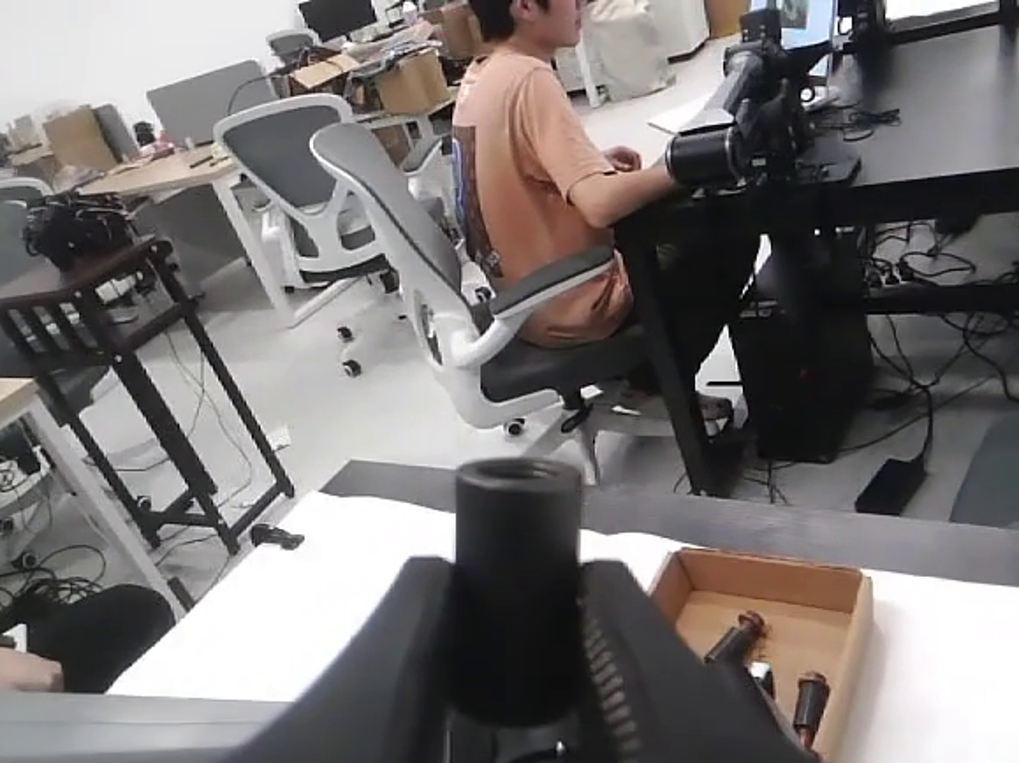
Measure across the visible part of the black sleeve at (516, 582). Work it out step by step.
Physical size ≈ 3.6 cm
Opposite edges: (516, 457), (516, 725)
Size in pixels = 725 - 457 = 268 px
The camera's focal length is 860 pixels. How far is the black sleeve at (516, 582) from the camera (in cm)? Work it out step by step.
Distance = focal length * physical size / size in pixels = 860 * 3.6 / 268 = 11.6 cm
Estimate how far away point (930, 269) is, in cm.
239.7
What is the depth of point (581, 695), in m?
0.11
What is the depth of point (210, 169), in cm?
358.6
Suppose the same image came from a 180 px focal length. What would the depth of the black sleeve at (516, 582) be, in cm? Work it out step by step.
Distance = focal length * physical size / size in pixels = 180 * 3.6 / 268 = 2.4 cm
